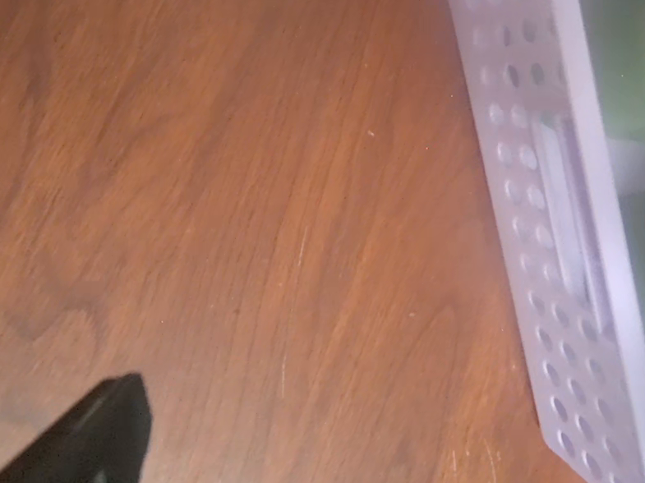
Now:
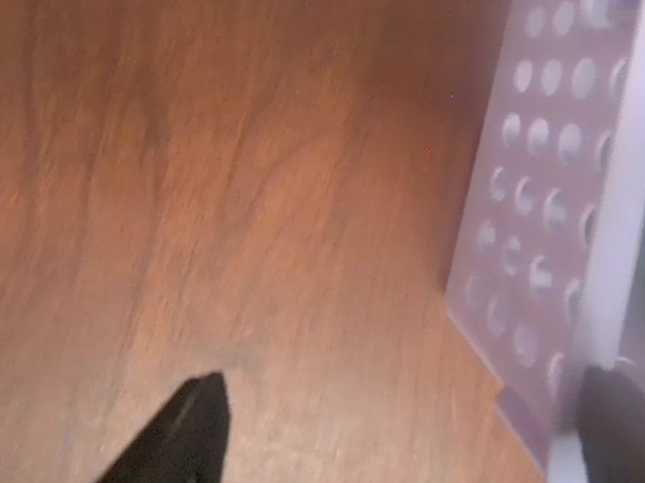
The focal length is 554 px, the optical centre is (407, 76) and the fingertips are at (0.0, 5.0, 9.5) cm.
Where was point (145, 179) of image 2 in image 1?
[21, 126]
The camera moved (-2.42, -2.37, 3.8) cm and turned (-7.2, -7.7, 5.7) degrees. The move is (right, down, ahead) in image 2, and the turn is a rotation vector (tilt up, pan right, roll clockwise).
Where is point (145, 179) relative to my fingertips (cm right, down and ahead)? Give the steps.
In image 1: (21, 126)
Lens distortion: small
With the camera's turn undone = (21, 126) rotated by (7.2, 7.7, -5.7) degrees = (128, 86)
Disparity in y = 86 - 179 = -93 px
Pixels from centre = 86 - 76 = 10 px
Depth = (focal length * move down - pixels from centre * move ahead) / disparity = (554 * (-2.37) - 10 * 3.8) / (-93) = (-1312.98 - 38) / (-93) = -1350.98 / (-93) = 14.5 cm
Right of the camera ≈ -6.9 cm
Down from the camera ≈ 2.5 cm
From the fingertips = (right, down, depth) - fingertips = (-6.9, 2.5, 14.5) - (0.0, 5.0, 9.5) = (-6.9, -2.5, 5.0) cm
Is that point where the fingertips would close? no
